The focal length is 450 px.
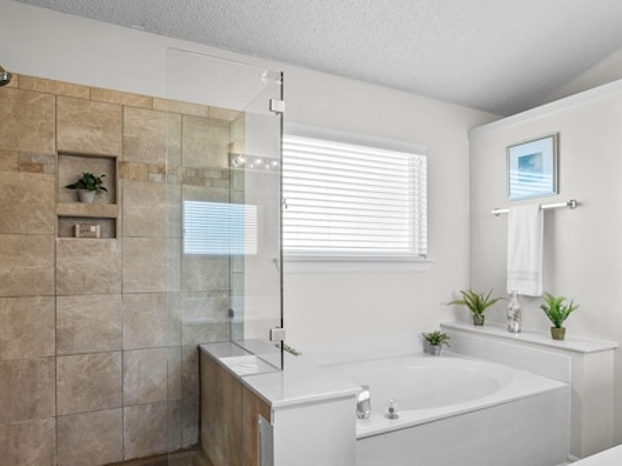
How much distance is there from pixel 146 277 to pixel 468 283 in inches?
94.3

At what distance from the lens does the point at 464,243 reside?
139 inches

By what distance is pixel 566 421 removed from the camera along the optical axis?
243cm

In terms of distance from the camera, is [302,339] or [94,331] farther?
[302,339]

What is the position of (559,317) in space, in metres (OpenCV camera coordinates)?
(1.54, 0.53, 2.71)

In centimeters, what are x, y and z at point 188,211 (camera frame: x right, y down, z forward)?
(-52, -9, 194)

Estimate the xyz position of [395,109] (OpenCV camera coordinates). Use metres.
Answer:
(0.61, -0.89, 3.26)

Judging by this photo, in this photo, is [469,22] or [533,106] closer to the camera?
[469,22]

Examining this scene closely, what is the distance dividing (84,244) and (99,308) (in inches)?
13.0

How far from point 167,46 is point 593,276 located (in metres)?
2.88

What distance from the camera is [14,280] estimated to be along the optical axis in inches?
85.2

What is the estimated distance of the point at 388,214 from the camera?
3192 mm

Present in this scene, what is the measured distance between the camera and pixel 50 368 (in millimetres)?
2202

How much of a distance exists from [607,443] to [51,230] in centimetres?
324

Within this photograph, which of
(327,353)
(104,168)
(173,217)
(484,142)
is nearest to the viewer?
(173,217)

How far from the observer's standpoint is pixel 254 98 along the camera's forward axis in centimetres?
194

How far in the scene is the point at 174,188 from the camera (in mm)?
1988

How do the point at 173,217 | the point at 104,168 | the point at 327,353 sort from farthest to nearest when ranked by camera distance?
the point at 327,353 → the point at 104,168 → the point at 173,217

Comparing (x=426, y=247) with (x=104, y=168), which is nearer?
(x=104, y=168)

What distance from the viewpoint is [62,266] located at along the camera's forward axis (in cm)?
226

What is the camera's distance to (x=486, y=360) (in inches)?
118

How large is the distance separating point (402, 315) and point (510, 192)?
1204 millimetres

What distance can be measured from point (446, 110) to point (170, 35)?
2054 mm
